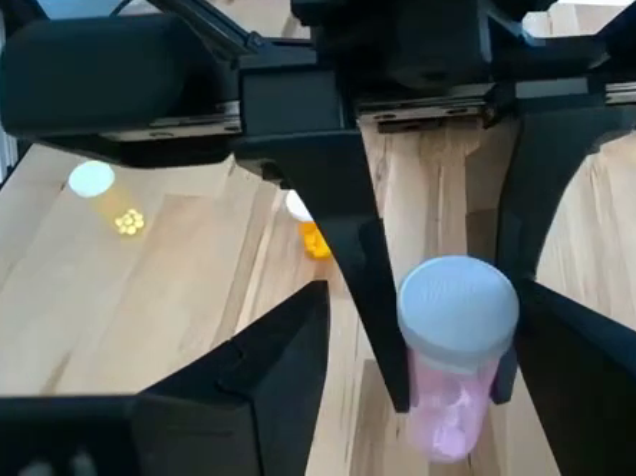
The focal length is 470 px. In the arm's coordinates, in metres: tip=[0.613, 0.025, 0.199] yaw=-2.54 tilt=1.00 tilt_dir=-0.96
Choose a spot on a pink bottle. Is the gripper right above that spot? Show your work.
Pink bottle: pixel (448, 412)
Going straight down, the gripper lands at: (427, 296)
Error right in the image: about 0.006 m
Error up in the image: about -0.020 m
Image right, in the arm's axes = (cos(yaw), sin(yaw)) = (cos(-2.54), sin(-2.54)) = (-0.824, -0.566)
Image up, in the arm's axes = (-sin(yaw), cos(yaw)) = (0.566, -0.824)
Move = error right * image right + error up * image up = 0.006 * (-0.824, -0.566) + (-0.020) * (0.566, -0.824) = (-0.016, 0.013) m
Target = tip + move = (0.613, 0.025) + (-0.016, 0.013) = (0.597, 0.038) m
Distance to move = sqrt((-0.016)^2 + 0.013^2) = 0.021 m
Lined up (within 0.02 m)? 0.021 >= 0.02, so no
